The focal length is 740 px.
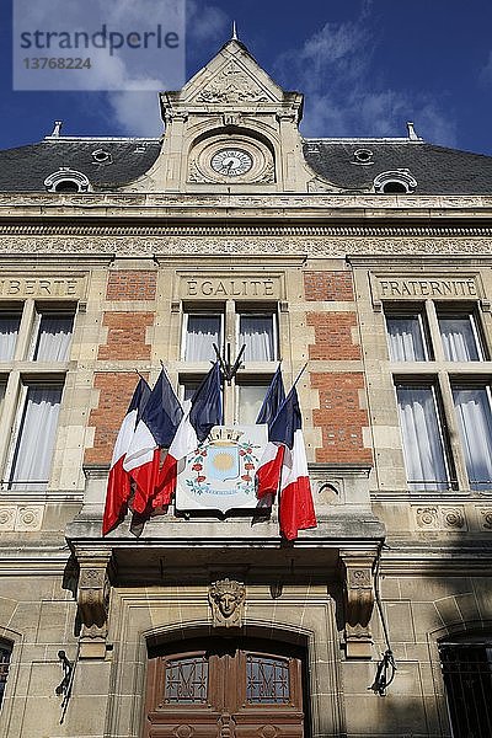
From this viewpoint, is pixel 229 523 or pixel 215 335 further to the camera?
pixel 215 335

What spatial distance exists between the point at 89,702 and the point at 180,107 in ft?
39.1

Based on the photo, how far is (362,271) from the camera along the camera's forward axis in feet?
41.2

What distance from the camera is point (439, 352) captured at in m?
11.5

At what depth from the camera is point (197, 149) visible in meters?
15.1

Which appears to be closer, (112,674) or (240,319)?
(112,674)

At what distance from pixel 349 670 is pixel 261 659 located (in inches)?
44.1

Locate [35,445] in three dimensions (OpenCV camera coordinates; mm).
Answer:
(-3072, 1120, 10750)

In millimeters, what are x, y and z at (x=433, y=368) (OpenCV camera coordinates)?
(2881, -9, 11336)

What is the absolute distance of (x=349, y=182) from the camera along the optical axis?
15.9 m

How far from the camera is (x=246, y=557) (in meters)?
8.84

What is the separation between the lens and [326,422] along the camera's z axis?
1060cm

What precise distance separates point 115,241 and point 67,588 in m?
6.30

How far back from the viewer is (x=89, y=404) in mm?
10781

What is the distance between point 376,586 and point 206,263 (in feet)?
20.4

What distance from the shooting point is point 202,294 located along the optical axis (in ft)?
40.3

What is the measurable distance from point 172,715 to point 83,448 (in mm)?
3696

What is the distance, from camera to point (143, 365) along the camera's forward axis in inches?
443

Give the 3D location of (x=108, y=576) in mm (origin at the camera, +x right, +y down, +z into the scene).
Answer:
(-1609, 2431, 8656)

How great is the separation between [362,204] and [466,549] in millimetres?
6739

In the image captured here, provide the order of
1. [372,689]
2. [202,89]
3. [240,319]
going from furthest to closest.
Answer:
[202,89] > [240,319] > [372,689]

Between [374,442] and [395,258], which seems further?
[395,258]

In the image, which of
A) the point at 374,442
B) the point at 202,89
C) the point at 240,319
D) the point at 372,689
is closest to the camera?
the point at 372,689
